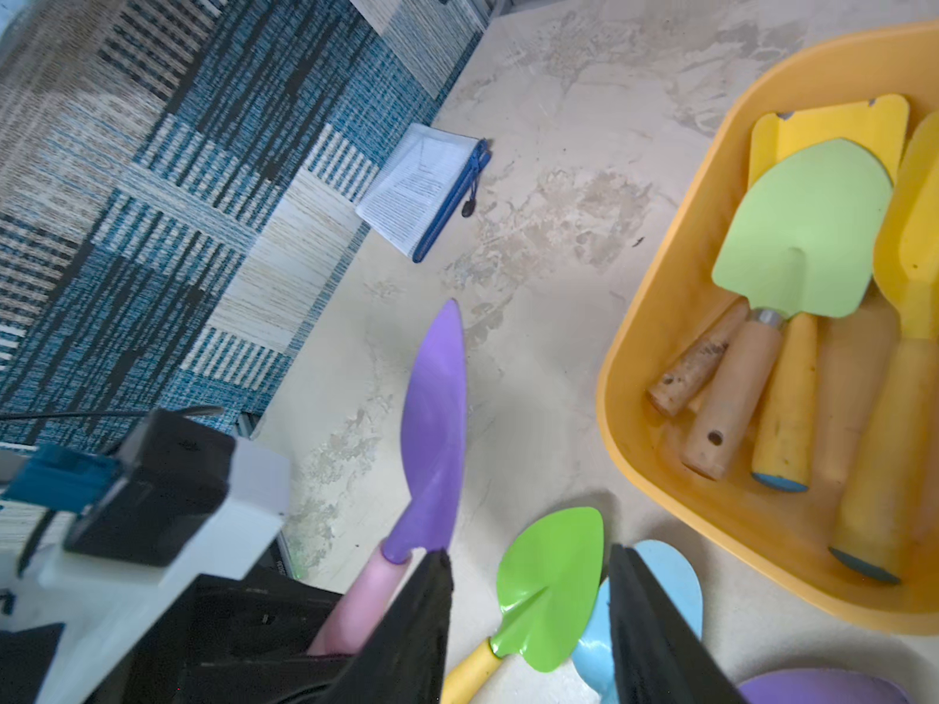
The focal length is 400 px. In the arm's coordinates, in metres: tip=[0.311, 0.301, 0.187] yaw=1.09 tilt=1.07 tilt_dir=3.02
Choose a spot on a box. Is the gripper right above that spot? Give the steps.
Box: pixel (850, 436)
Spot straight below the gripper: (685, 581)
Gap right in the image ~ 0.091 m
Gap up in the image ~ 0.061 m
Image right, in the arm's axes = (cos(yaw), sin(yaw)) = (cos(1.09), sin(1.09)) = (0.462, 0.887)
Image up, in the arm's axes = (-sin(yaw), cos(yaw)) = (-0.887, 0.462)
Move = gap right * image right + gap up * image up = 0.091 * (0.462, 0.887) + 0.061 * (-0.887, 0.462) = (-0.012, 0.109) m
New position = tip + move = (0.311, 0.301) + (-0.012, 0.109) = (0.299, 0.410) m
Length of the move = sqrt((-0.012)**2 + 0.109**2) = 0.110 m
Lined up (within 0.02 m)? 0.110 >= 0.02, so no
